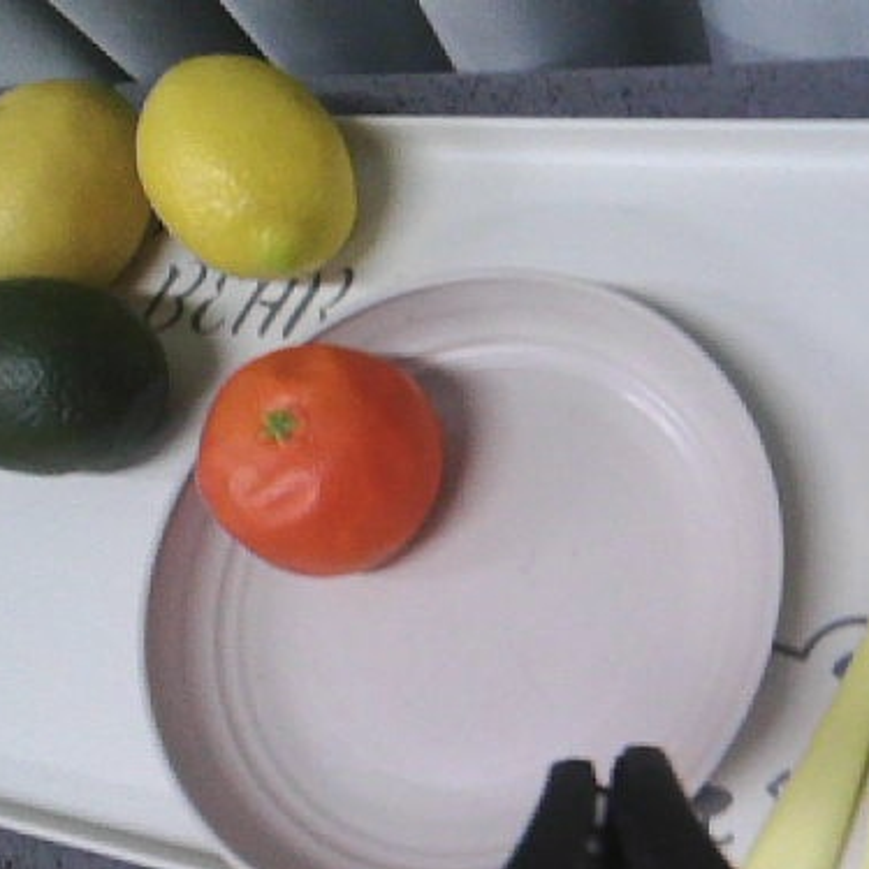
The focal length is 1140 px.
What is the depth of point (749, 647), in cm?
31.6
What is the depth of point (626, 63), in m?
0.416
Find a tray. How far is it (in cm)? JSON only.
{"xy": [828, 253], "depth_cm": 35.0}
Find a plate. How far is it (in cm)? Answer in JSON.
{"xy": [364, 728], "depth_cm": 34.9}
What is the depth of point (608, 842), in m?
0.094
